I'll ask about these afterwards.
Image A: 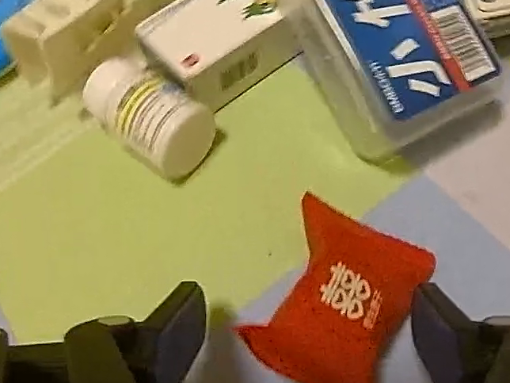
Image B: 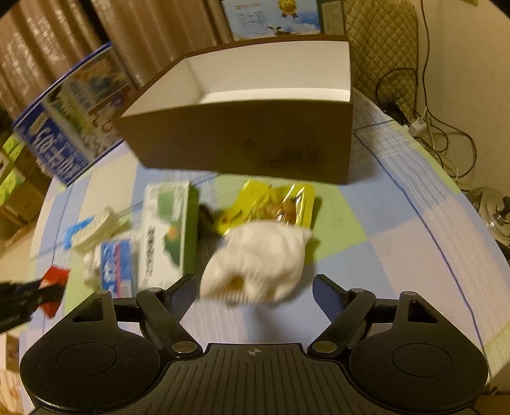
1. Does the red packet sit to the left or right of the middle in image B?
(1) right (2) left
(2) left
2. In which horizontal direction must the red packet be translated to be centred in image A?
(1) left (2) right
(1) left
